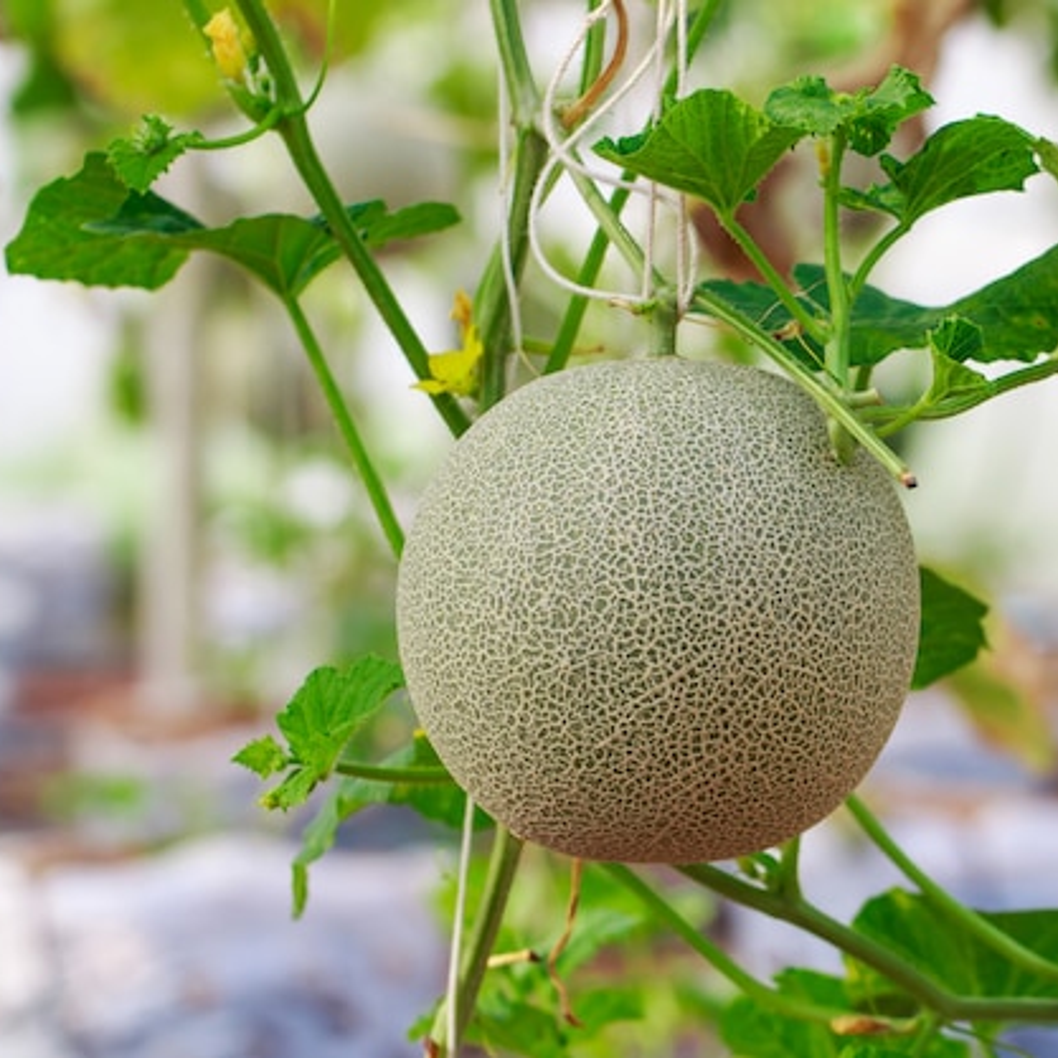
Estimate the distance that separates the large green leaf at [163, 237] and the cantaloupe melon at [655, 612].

My estimate is 25.0 cm.

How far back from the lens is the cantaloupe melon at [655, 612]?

Maybe 71.8 cm.

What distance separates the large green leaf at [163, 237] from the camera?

87.6 cm from the camera.

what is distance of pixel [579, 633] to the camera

Roughly 72.2 cm from the viewpoint.

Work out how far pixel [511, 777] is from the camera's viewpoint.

74.1 cm, roughly.

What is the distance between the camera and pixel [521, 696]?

It's about 72.9 cm away.

